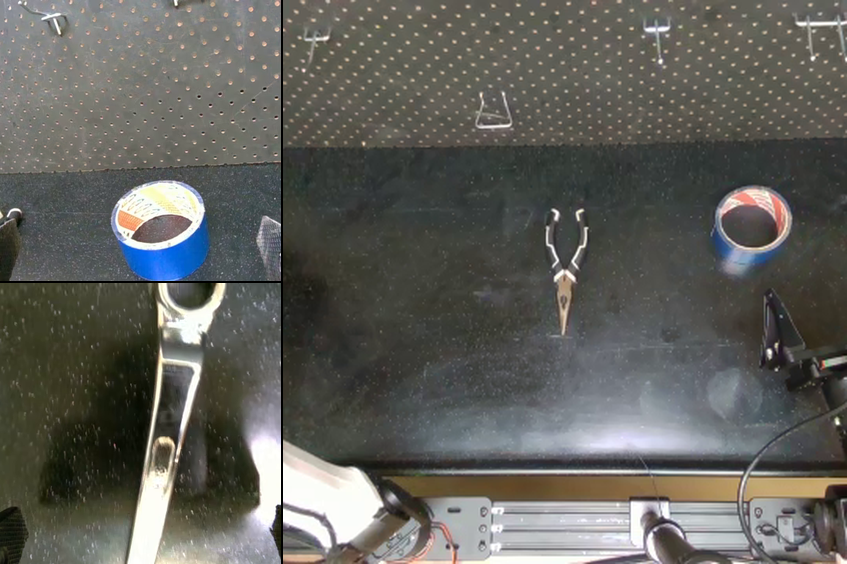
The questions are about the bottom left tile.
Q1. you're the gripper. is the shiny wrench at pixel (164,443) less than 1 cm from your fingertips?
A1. No

